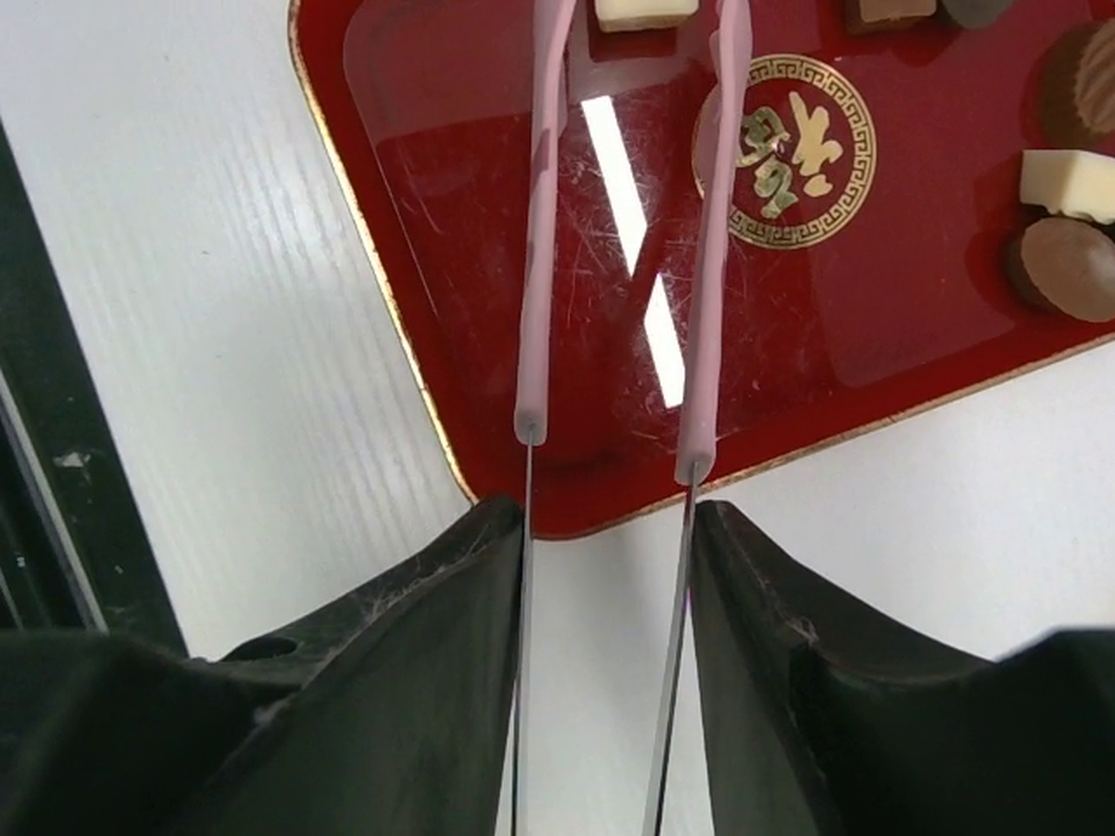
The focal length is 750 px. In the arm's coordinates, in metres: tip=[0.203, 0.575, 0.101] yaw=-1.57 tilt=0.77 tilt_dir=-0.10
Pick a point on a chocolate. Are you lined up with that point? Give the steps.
Chocolate: at (1094, 77)
Going straight down, the gripper lands at: (586, 448)
Error right in the picture ~ 0.143 m
Error up in the picture ~ 0.107 m
Picture right, in the arm's axes = (cos(yaw), sin(yaw)) = (cos(-1.57), sin(-1.57)) = (0.001, -1.000)
Picture up, in the arm's axes = (-sin(yaw), cos(yaw)) = (1.000, 0.001)
Move = error right * picture right + error up * picture up = 0.143 * (0.001, -1.000) + 0.107 * (1.000, 0.001) = (0.107, -0.143) m
Goal = tip + move = (0.203, 0.575) + (0.107, -0.143) = (0.310, 0.432) m
Length of the move = sqrt(0.107**2 + (-0.143)**2) = 0.179 m
Lined up (within 0.02 m)? 0.179 >= 0.02, so no
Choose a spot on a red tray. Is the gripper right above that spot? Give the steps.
Red tray: at (878, 323)
Going straight down, the gripper lands at: (586, 448)
Error right in the picture ~ 0.089 m
Error up in the picture ~ 0.038 m
Picture right, in the arm's axes = (cos(yaw), sin(yaw)) = (cos(-1.57), sin(-1.57)) = (0.001, -1.000)
Picture up, in the arm's axes = (-sin(yaw), cos(yaw)) = (1.000, 0.001)
Move = error right * picture right + error up * picture up = 0.089 * (0.001, -1.000) + 0.038 * (1.000, 0.001) = (0.038, -0.089) m
Goal = tip + move = (0.203, 0.575) + (0.038, -0.089) = (0.241, 0.486) m
Length of the move = sqrt(0.038**2 + (-0.089)**2) = 0.097 m
Lined up (within 0.02 m)? 0.097 >= 0.02, so no
